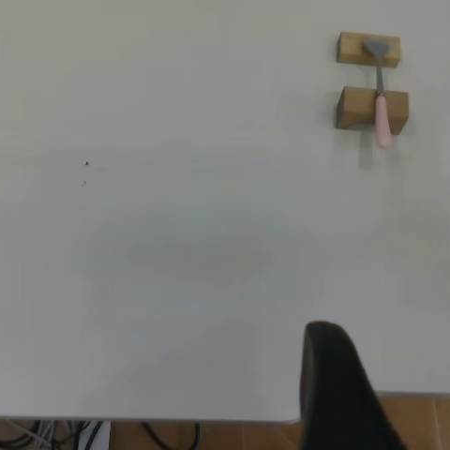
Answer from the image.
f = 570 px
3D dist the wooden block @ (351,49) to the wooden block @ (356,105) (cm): 10
